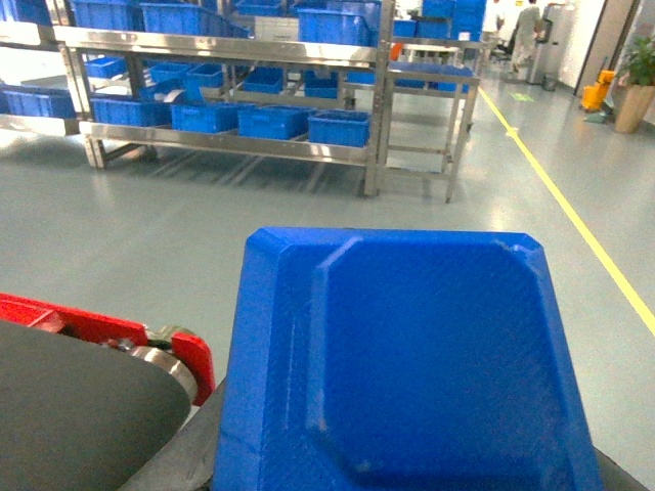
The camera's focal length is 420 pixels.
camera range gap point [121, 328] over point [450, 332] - 35 centimetres
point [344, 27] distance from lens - 218 centimetres
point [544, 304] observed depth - 6 centimetres
